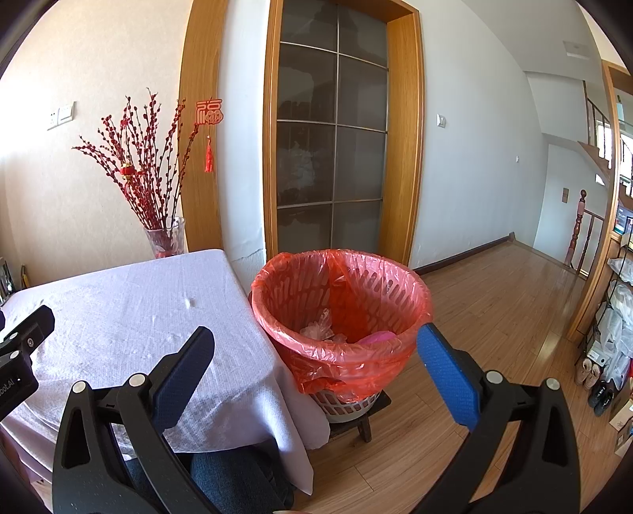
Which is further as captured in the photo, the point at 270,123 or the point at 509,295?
the point at 509,295

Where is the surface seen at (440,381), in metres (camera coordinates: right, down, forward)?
(0.052, 0.051, 0.082)

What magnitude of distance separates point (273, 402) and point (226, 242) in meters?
0.92

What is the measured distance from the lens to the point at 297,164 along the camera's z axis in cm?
137.1

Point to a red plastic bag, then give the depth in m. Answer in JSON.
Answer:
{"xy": [356, 367], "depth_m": 0.258}

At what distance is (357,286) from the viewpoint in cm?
50.6

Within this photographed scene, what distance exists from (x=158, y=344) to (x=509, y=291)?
2.36 metres

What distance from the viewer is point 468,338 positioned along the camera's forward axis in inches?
47.04

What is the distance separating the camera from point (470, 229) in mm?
2071

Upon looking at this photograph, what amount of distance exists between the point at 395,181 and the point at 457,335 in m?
1.11

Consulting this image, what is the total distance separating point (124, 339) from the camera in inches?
9.55

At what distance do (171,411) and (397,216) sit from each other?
5.707 feet

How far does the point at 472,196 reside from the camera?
1.89 m

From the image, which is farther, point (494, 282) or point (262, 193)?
point (494, 282)

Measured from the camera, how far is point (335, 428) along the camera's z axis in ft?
1.33

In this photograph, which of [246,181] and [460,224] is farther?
[460,224]

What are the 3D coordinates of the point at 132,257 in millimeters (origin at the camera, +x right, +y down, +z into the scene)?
(-816, 2, 866)

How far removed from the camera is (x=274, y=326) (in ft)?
0.94
